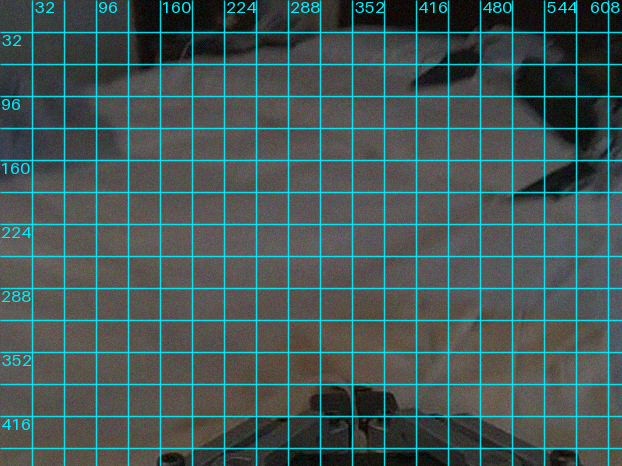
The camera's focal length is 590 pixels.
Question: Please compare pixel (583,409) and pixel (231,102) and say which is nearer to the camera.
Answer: pixel (583,409)

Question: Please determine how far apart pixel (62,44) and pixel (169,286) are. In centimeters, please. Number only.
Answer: 319.6

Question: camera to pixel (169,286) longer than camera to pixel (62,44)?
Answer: no

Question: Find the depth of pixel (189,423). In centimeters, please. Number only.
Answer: 47.4

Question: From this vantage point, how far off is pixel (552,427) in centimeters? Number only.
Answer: 48.4

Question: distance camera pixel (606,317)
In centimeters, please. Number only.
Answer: 63.9

